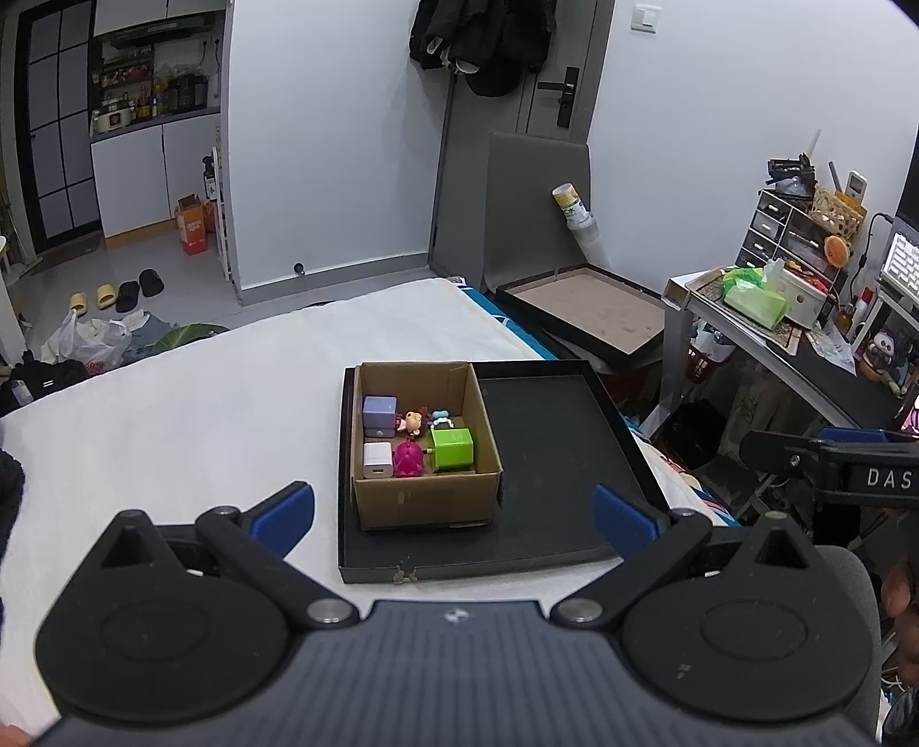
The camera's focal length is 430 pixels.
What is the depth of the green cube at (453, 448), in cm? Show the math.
Actual size ~ 5.1 cm
Edge pixels: (432, 450), (473, 448)
Size in pixels = sqrt((473 - 432)**2 + (450 - 448)**2) = 41 px
Distance from the camera = focal length * actual size / size in pixels = 430 * 5.1 / 41 = 53.5 cm
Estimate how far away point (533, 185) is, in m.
1.04
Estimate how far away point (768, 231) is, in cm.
65.3
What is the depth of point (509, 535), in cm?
49.1
